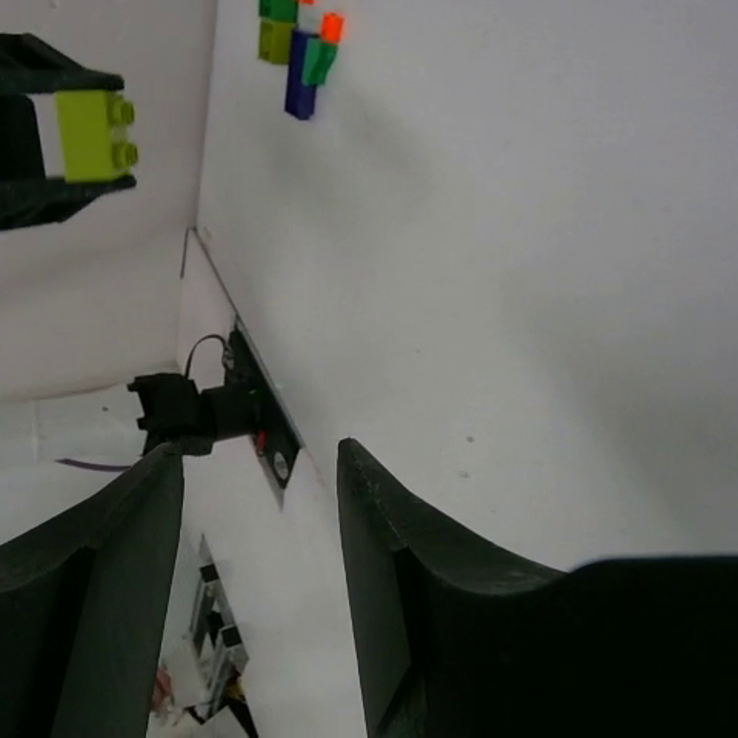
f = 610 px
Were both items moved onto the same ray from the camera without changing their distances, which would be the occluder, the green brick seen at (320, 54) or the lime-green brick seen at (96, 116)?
the lime-green brick
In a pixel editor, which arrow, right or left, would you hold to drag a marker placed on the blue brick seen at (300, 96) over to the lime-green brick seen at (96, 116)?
left
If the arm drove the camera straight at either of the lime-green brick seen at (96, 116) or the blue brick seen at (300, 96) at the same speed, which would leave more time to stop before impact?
the blue brick
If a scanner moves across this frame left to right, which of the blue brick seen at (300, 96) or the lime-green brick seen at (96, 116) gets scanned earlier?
the lime-green brick
